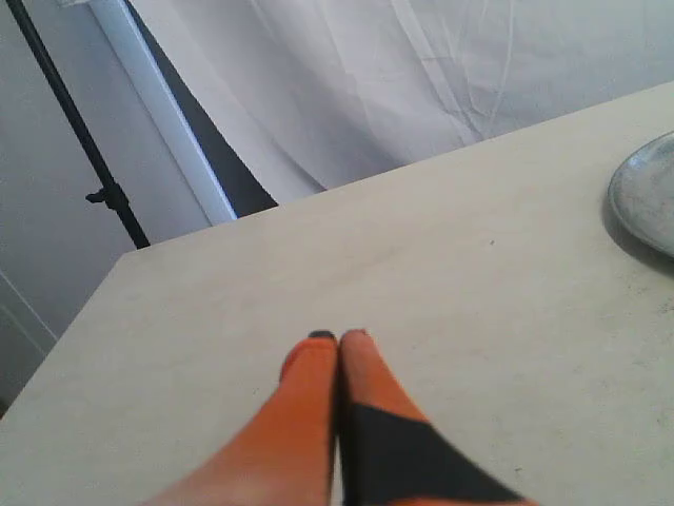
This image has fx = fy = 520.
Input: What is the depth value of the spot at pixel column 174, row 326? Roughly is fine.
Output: ~53 centimeters.
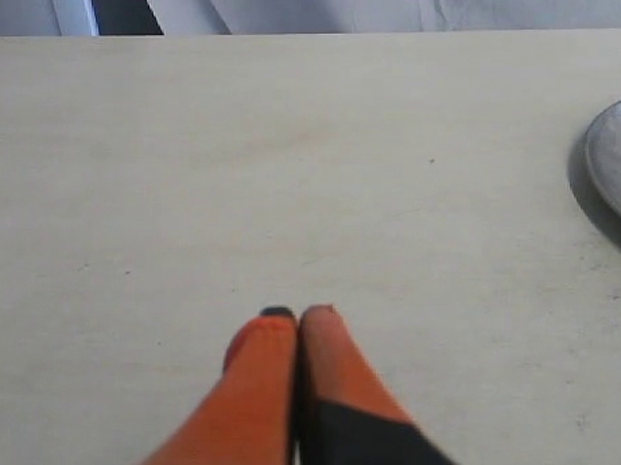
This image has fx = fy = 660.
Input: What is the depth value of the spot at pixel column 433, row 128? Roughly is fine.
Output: ~49 centimeters.
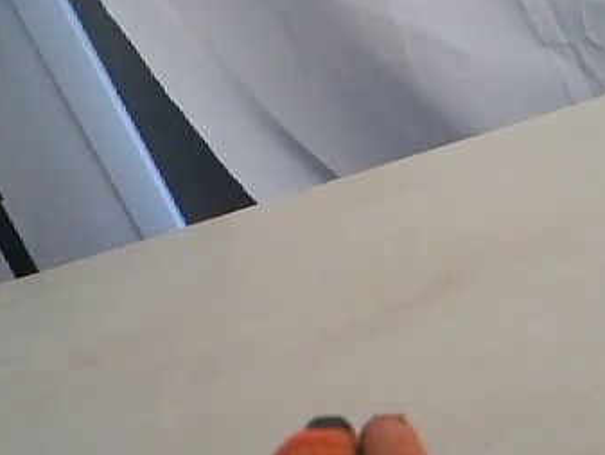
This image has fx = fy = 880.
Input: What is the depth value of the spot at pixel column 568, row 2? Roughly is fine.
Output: ~74 centimeters.
